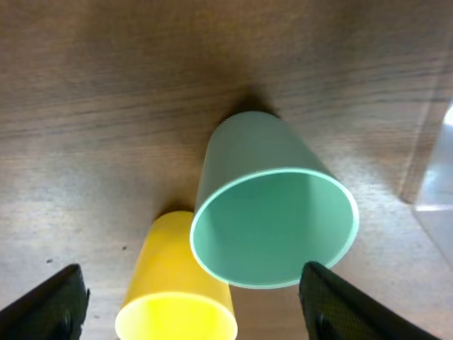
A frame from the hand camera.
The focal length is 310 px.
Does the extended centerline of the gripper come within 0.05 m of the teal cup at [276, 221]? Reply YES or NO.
NO
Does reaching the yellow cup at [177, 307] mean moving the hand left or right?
Left for the yellow cup at [177, 307].
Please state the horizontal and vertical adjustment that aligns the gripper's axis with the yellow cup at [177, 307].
Move the gripper 1 cm left and 13 cm down.
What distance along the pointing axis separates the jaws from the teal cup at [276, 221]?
The teal cup at [276, 221]: 8 cm.
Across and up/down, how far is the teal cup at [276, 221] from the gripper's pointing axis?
The alignment correction needed for the teal cup at [276, 221] in the end effector's frame is 5 cm right and 4 cm down.
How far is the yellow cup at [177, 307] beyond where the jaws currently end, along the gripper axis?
Around 10 cm to go.
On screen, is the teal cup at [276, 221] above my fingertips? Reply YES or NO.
YES.
